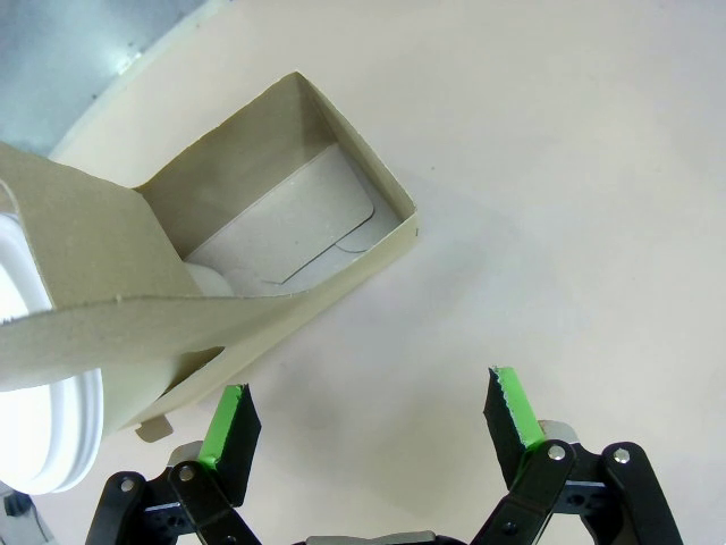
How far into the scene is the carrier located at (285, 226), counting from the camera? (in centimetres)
I'd estimate 25.3 cm.
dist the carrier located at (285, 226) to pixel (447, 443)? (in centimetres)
The distance is about 16.6 cm.
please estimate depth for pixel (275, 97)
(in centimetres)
It's 17.6 cm away.
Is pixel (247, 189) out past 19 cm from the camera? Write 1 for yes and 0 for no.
1
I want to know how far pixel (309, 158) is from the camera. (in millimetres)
Roughly 251 mm from the viewpoint.
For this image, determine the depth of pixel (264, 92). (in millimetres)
Around 167 mm.
